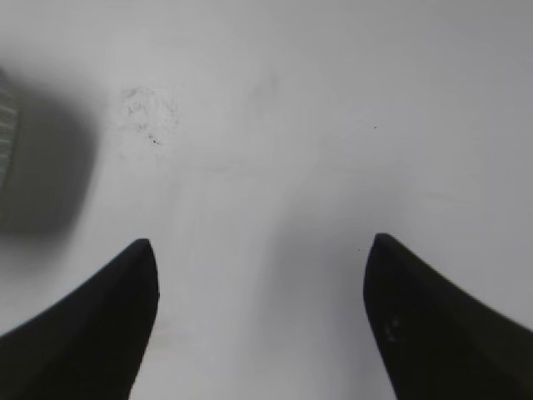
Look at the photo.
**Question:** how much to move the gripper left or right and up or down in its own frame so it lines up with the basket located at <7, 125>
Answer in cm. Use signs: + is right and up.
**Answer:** -20.8, -2.3

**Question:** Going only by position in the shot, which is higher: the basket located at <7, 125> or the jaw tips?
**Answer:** the basket located at <7, 125>

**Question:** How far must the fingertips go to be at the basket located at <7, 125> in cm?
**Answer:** 31.5

